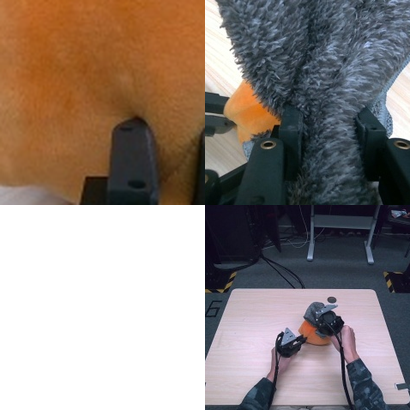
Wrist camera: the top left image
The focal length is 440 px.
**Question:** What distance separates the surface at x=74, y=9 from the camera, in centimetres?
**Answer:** Around 11.1 centimetres.

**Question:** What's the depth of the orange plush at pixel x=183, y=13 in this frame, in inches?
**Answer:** 4.1 inches from the camera.

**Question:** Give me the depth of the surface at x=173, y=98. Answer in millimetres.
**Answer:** Estimated at 92 millimetres.

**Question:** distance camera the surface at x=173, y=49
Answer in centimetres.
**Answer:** It's roughly 10.5 centimetres from the lens.

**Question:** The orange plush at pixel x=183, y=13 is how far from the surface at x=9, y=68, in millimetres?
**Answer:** Around 43 millimetres.

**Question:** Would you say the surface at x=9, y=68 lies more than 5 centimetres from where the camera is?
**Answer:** Yes.

